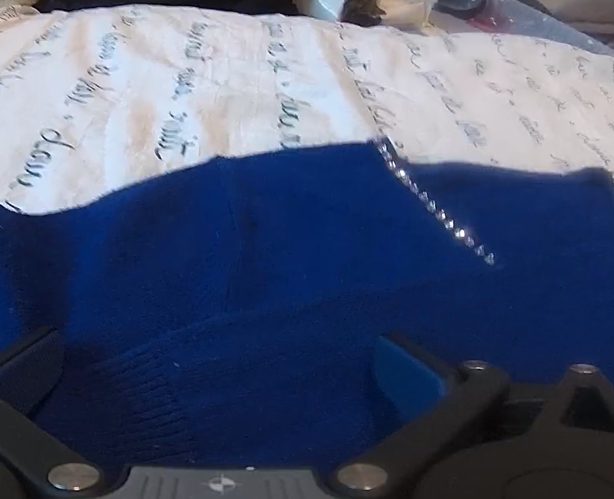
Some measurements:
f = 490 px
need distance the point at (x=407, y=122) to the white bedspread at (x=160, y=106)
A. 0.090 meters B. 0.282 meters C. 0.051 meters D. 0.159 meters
D
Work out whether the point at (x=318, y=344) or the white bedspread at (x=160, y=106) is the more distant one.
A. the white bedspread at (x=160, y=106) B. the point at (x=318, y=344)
A
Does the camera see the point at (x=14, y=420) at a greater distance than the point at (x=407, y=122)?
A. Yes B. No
B
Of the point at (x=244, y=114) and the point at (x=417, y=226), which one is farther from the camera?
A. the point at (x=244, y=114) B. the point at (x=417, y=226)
A
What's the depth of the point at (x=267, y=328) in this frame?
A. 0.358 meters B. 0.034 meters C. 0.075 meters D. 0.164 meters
D
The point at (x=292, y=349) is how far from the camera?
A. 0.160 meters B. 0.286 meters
A
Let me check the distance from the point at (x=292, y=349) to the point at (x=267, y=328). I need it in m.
0.012 meters
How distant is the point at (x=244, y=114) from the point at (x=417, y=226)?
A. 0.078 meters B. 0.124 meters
B
